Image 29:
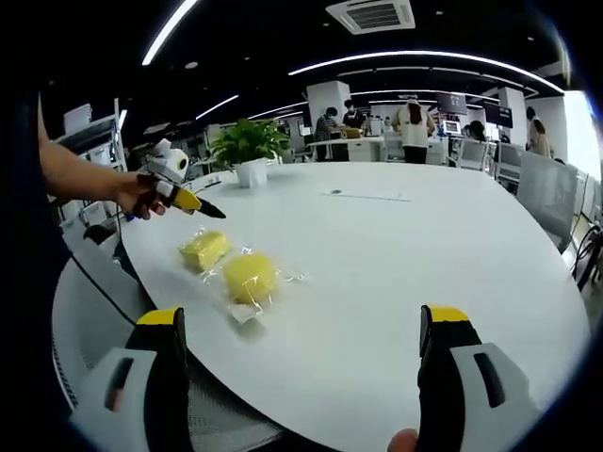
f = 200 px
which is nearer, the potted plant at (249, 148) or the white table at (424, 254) the white table
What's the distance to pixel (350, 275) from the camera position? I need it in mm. about 290 millimetres
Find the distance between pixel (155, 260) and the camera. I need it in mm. about 400 millimetres
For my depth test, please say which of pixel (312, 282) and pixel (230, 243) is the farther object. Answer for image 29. pixel (230, 243)
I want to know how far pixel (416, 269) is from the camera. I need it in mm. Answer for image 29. about 271 millimetres
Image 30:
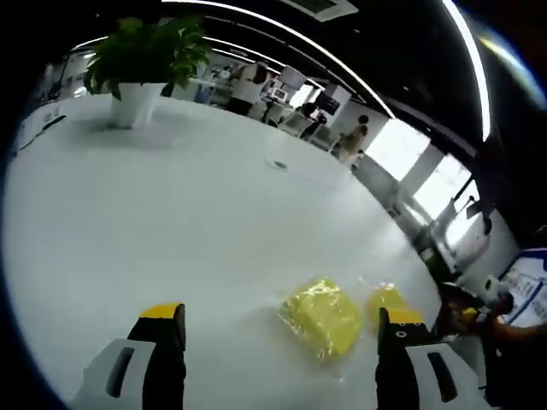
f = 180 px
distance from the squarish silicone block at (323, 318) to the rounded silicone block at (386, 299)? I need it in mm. about 160 millimetres
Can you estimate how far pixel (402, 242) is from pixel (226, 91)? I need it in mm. about 3043 millimetres
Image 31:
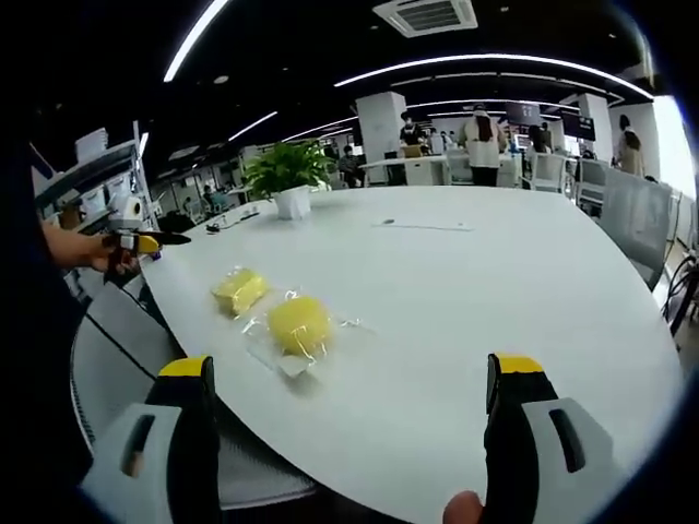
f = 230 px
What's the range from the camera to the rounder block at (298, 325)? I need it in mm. about 273 millimetres
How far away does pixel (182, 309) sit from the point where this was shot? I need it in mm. about 403 millimetres
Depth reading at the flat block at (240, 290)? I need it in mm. about 379 millimetres
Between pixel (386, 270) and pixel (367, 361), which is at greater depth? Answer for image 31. pixel (386, 270)
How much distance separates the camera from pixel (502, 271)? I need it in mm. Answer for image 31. about 349 millimetres
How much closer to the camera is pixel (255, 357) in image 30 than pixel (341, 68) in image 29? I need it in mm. 3555 millimetres
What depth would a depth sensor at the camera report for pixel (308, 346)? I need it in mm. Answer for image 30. about 172 millimetres
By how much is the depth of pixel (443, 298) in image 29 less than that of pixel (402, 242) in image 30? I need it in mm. 445 millimetres
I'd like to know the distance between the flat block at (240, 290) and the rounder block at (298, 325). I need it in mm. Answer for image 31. about 172 millimetres
